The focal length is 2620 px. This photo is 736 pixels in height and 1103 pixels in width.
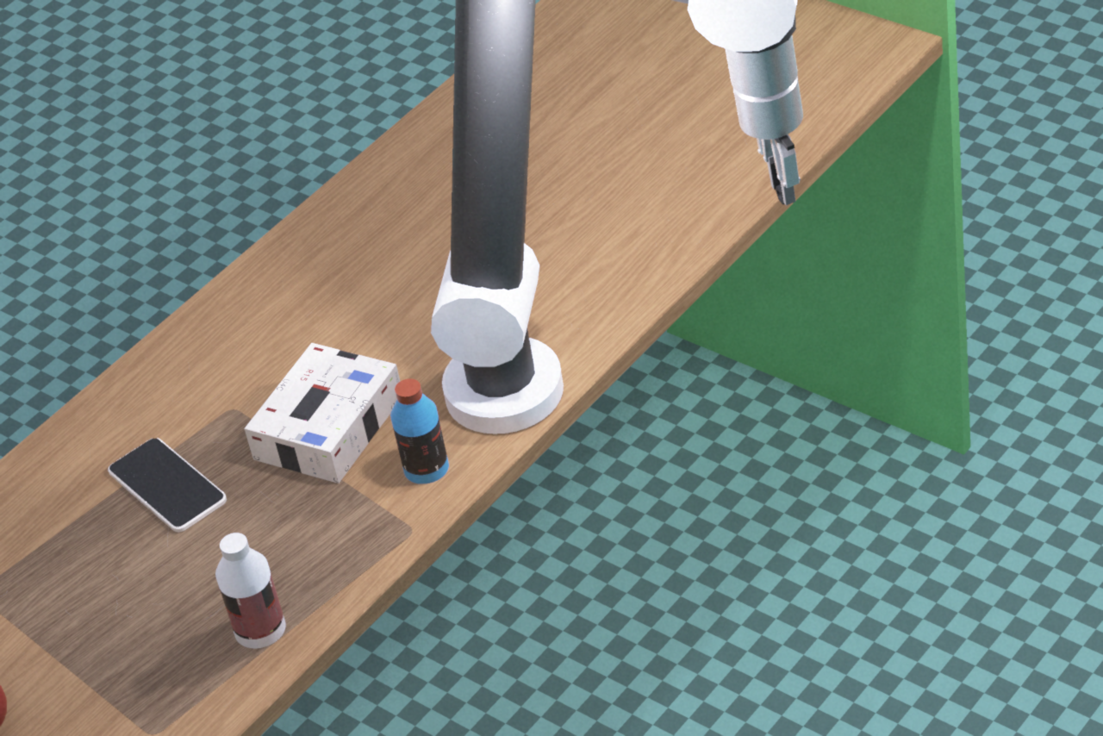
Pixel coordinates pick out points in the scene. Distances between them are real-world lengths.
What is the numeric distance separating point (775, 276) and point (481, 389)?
3.680 feet

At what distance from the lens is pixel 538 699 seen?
12.658ft

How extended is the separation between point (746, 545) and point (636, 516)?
0.188m

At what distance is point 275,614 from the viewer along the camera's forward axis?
290.2 cm

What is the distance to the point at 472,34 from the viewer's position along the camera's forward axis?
2754 millimetres

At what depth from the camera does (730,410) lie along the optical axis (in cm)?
425.2

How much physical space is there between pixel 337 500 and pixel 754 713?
960 mm

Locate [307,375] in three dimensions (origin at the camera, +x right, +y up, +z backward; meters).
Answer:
(-0.294, -0.009, -3.160)

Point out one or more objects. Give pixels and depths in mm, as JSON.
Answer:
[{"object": "bottle", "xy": [249, 594], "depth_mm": 2858}]

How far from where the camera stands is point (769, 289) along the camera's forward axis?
4.162 metres

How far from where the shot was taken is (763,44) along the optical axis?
2666mm

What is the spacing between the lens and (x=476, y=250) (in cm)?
295.8

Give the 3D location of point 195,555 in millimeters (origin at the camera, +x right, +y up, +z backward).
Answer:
(-413, -217, -3036)

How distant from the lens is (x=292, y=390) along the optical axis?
10.311 feet

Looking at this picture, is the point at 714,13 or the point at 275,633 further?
the point at 275,633

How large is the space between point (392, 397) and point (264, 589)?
0.380 meters

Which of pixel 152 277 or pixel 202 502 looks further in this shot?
pixel 152 277

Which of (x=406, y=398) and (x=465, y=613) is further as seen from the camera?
(x=465, y=613)
